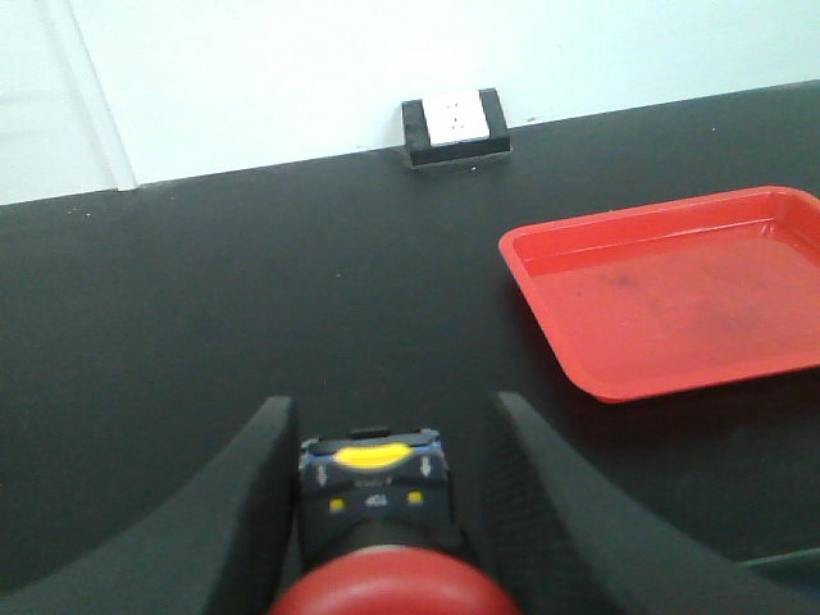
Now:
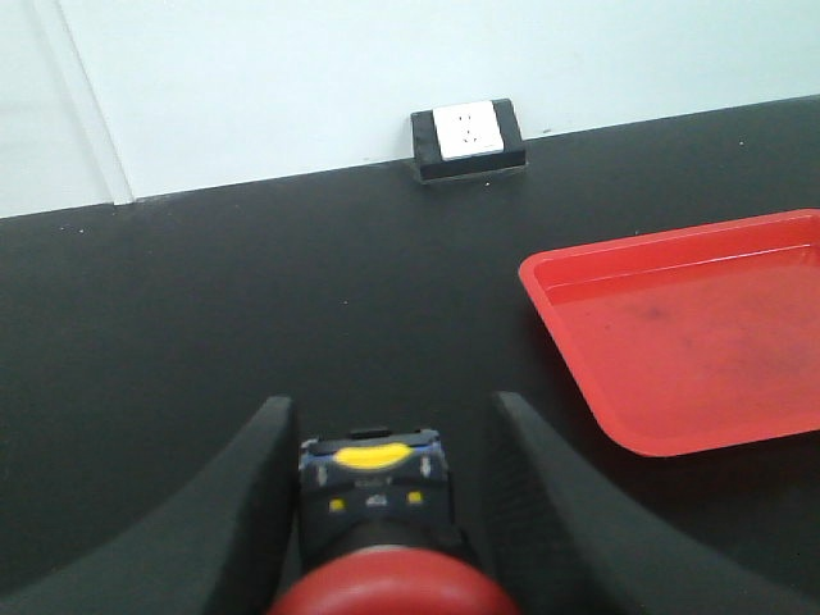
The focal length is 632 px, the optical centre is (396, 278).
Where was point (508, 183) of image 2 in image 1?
[492, 168]
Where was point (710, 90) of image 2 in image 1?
[685, 80]
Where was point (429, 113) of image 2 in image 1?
[419, 102]
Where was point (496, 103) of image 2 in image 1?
[482, 92]
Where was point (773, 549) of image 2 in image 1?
[718, 476]
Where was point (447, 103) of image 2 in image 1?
[436, 92]
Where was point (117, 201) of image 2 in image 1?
[121, 187]
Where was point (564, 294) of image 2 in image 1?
[541, 266]
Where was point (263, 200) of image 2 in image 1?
[261, 185]
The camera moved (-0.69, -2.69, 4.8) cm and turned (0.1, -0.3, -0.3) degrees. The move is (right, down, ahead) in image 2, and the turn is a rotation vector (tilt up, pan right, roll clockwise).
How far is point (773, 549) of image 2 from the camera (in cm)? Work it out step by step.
Same point in image 1: (718, 476)
Lens distortion: small
With the camera's turn undone = (718, 476) rotated by (-0.1, 0.3, 0.3) degrees = (721, 479)
Disparity in y = 479 - 549 = -70 px
Pixels from centre = 479 - 278 = 201 px
Depth = (focal length * move down - pixels from centre * move ahead) / disparity = (632 * (-2.69) - 201 * 4.8) / (-70) = (-1700.08 - 964.8) / (-70) = -2664.88 / (-70) = 38.1 cm
